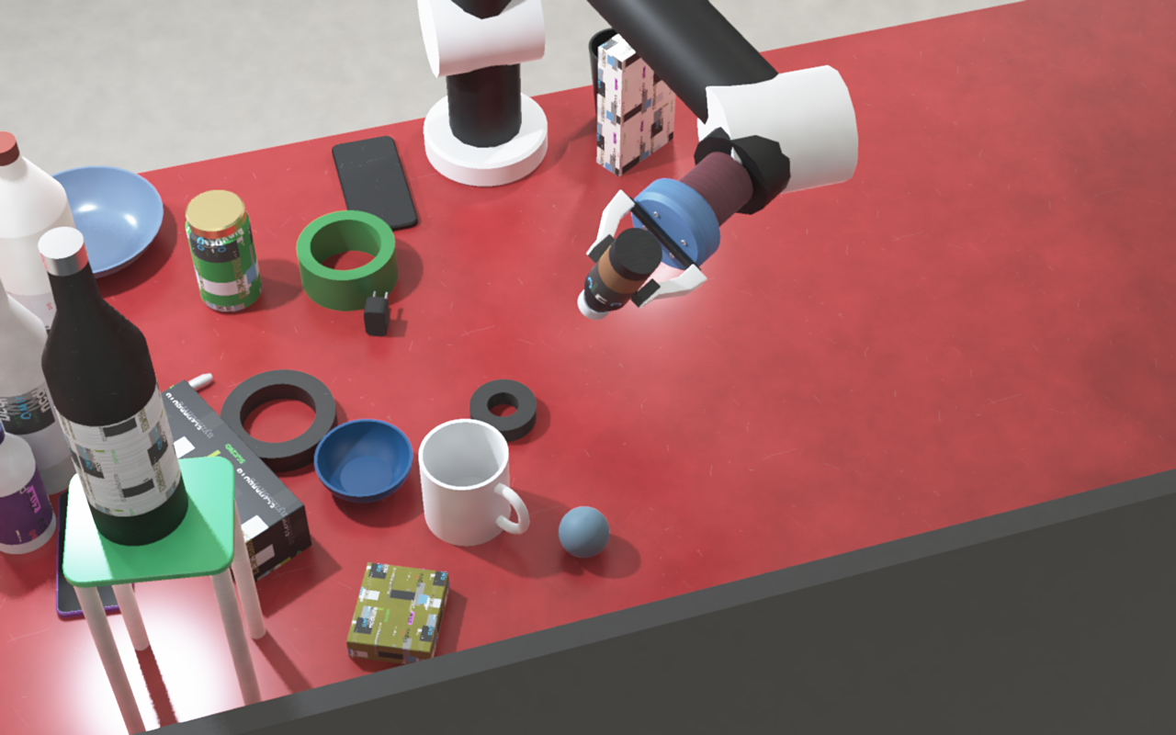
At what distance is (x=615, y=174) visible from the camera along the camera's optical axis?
2072 mm

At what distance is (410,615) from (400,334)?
1.211 ft

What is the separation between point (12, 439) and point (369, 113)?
194.6 cm

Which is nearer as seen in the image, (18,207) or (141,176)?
(18,207)

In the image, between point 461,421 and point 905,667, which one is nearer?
point 905,667

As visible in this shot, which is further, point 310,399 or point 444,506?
point 310,399

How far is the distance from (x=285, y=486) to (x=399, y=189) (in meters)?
0.471

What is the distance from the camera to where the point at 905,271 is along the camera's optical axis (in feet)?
6.485

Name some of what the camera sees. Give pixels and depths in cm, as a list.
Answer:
- phone (375,181): 205.2 cm
- jar (223,251): 185.5 cm

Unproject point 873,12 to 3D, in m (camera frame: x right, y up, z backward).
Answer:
(0.587, 0.731, -3.733)

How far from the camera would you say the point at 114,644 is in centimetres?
149.1

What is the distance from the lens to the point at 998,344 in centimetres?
190.7

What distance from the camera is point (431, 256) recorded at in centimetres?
198.6

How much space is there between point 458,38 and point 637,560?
1.941ft

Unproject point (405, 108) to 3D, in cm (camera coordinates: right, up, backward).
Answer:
(-35.5, 50.3, -352.7)

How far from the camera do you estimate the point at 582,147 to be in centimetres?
210.3

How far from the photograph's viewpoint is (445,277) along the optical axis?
196.5 centimetres

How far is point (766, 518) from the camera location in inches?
69.21
